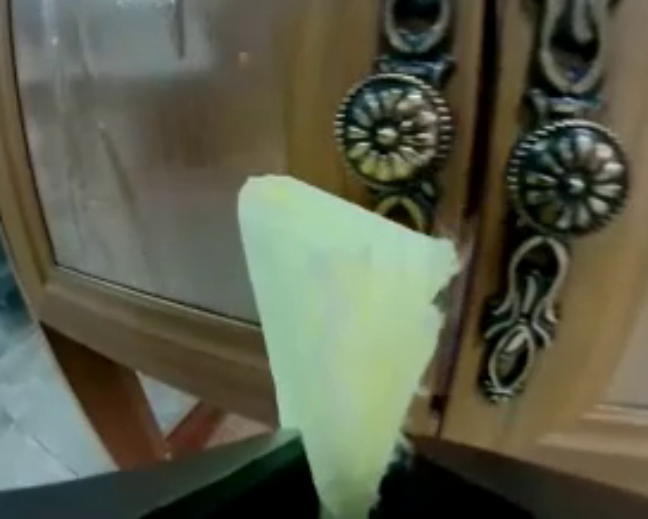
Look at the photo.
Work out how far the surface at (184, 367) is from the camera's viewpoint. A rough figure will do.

Around 0.17 metres.

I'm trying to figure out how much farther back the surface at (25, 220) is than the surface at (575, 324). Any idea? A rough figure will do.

Around 0.10 metres.

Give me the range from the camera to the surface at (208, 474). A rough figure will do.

Around 0.07 metres.

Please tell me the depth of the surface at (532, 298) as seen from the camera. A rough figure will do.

Around 0.08 metres.

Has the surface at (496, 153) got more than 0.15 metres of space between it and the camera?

No.

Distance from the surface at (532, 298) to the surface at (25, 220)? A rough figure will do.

Around 0.25 metres.

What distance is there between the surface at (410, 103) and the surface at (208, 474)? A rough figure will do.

Around 0.09 metres.

